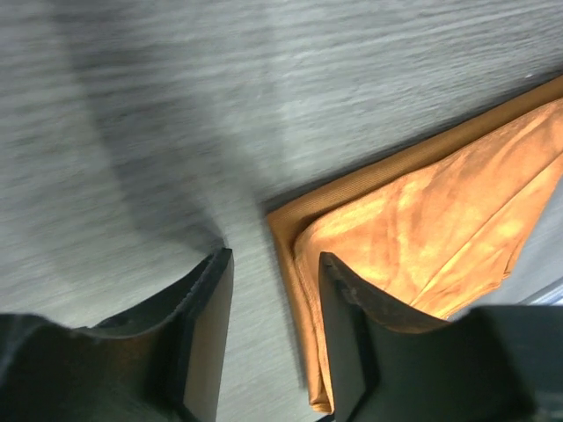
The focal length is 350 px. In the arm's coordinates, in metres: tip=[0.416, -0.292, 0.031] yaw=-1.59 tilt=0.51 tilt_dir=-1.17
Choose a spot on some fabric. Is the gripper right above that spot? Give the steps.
Fabric: pixel (288, 221)
Where the gripper would land: (261, 236)
Gap right in the image ≈ 0.011 m
Gap up in the image ≈ 0.009 m
Image right, in the arm's axes = (cos(yaw), sin(yaw)) = (cos(-1.59), sin(-1.59)) = (-0.019, -1.000)
Image up, in the arm's axes = (-sin(yaw), cos(yaw)) = (1.000, -0.019)
Move = gap right * image right + gap up * image up = 0.011 * (-0.019, -1.000) + 0.009 * (1.000, -0.019) = (0.009, -0.011) m
New position = tip + move = (0.416, -0.292) + (0.009, -0.011) = (0.425, -0.303) m
Distance to move = sqrt(0.009^2 + (-0.011)^2) = 0.014 m
Lined up (within 0.02 m)? 0.014 < 0.02, so yes
